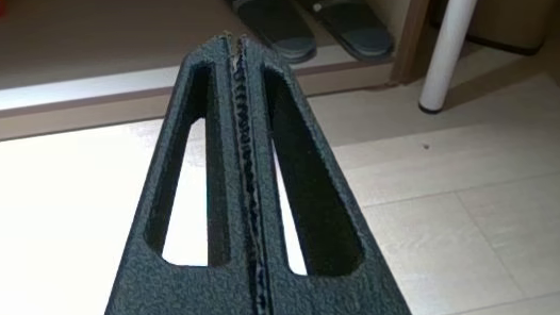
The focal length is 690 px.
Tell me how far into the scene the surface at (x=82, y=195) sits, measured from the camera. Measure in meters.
That's 1.030 m.
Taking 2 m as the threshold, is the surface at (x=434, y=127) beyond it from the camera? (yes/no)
no
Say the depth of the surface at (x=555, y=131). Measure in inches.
Roughly 49.4 in from the viewpoint.
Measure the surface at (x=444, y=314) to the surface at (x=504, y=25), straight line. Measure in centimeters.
Somewhere around 65.2 cm.
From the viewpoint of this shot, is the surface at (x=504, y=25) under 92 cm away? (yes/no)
no
